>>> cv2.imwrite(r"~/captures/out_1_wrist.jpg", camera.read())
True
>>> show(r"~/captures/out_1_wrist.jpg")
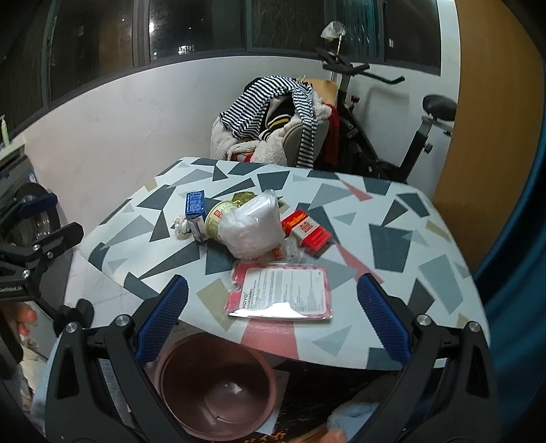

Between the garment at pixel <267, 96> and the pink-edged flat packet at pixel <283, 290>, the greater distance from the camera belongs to the garment.
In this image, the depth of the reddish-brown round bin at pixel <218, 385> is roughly 438 millimetres.
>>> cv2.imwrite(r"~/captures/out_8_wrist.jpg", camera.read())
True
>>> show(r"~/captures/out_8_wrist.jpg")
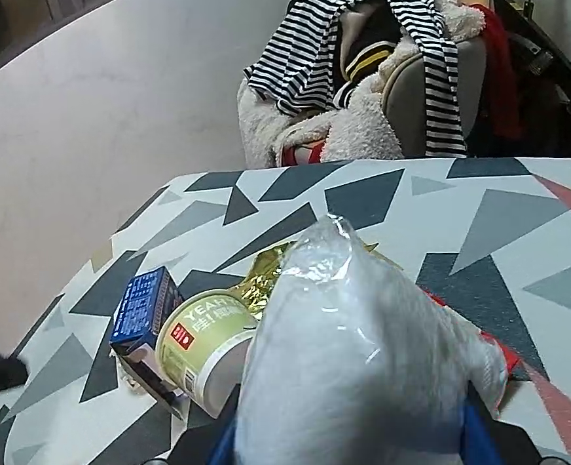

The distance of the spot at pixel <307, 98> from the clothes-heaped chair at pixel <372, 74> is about 242 millimetres.
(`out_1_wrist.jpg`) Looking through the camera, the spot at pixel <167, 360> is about 341 millimetres away.
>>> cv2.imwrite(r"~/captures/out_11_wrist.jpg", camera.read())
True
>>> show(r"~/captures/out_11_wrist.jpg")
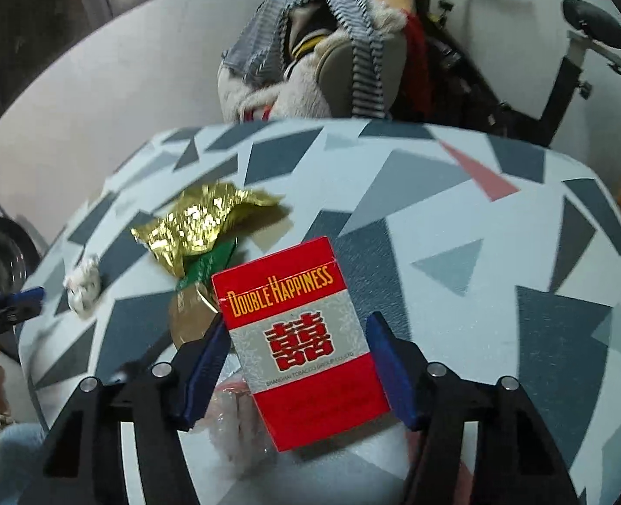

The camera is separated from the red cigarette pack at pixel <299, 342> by 107 millimetres.
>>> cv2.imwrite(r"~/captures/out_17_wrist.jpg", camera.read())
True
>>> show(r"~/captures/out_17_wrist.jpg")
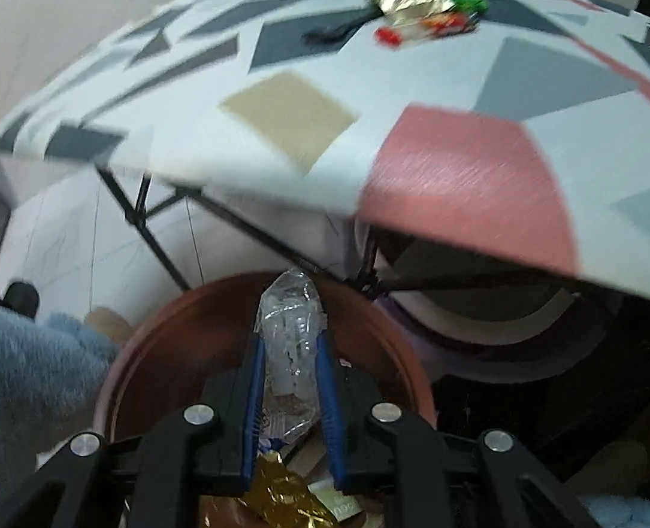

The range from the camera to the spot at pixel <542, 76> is 169 millimetres.
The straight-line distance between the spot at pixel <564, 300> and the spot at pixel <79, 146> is 516 millimetres.
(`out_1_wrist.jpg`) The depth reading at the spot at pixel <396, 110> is 1035 millimetres.
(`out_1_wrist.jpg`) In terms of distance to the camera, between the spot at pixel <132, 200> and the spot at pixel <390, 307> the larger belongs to the spot at pixel <132, 200>.
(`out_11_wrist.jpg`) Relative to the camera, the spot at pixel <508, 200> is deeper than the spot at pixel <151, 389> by 149 millimetres.
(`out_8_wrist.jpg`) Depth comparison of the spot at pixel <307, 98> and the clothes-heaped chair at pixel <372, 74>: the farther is the spot at pixel <307, 98>.
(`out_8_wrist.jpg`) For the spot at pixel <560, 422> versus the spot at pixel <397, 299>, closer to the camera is the spot at pixel <397, 299>.
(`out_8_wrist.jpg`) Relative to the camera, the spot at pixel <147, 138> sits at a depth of 1140 millimetres.
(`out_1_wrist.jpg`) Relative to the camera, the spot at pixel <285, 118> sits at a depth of 877 millimetres.
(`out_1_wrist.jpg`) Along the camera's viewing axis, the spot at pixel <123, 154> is 982 millimetres out.
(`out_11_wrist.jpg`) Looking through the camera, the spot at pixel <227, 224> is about 221 millimetres away.
